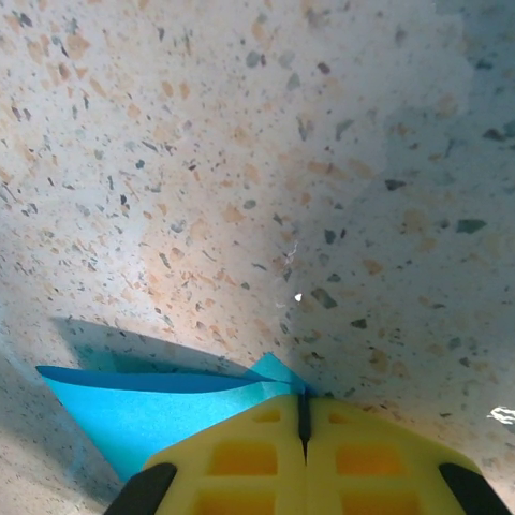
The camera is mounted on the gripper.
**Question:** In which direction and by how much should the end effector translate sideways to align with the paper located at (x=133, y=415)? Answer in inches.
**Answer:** 1.8 in left

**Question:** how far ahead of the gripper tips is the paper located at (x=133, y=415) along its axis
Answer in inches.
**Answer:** 0.5 in

